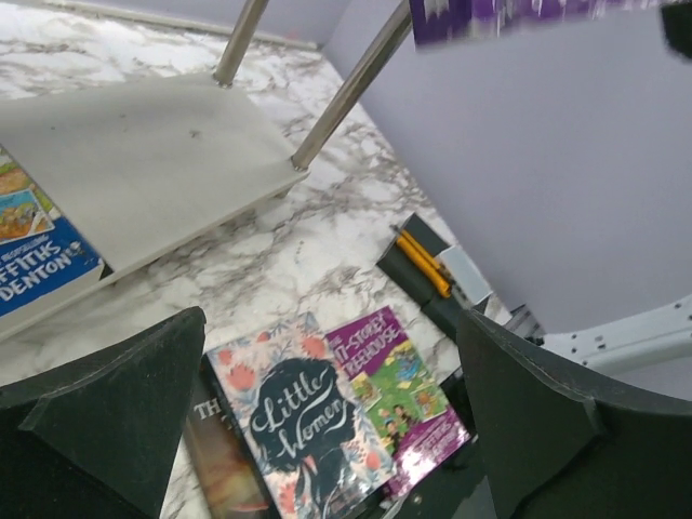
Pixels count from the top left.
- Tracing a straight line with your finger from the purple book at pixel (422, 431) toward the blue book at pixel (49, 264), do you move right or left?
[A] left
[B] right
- [A] left
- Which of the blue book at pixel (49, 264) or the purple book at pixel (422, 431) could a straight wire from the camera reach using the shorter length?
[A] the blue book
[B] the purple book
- [A] the blue book
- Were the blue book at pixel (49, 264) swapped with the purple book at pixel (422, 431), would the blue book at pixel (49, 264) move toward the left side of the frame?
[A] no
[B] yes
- [A] no
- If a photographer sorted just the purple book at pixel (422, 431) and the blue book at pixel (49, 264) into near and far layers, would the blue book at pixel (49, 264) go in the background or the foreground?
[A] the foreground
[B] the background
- [A] the foreground
